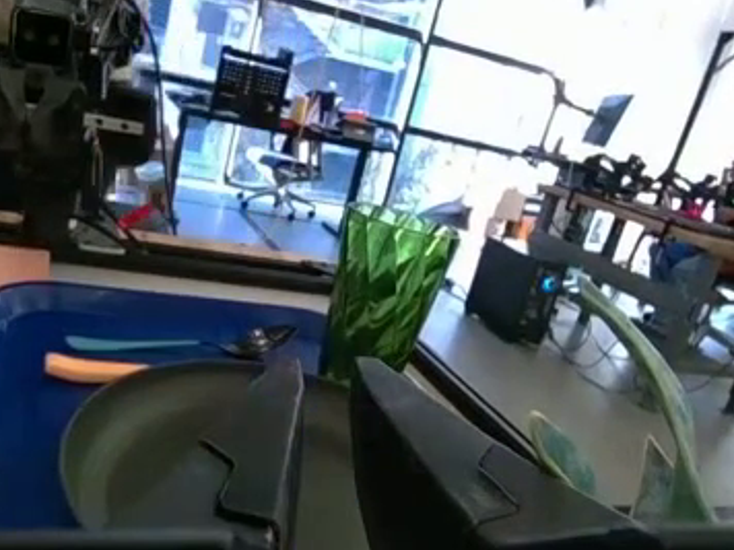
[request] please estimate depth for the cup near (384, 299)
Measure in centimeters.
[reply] 51
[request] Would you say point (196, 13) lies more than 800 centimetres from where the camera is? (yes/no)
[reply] no
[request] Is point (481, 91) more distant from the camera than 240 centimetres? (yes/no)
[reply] yes
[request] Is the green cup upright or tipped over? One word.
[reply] Upright
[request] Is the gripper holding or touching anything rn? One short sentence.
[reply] The gripper doesn't appear to be holding anything.
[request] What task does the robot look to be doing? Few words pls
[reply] handling tableware on a tray
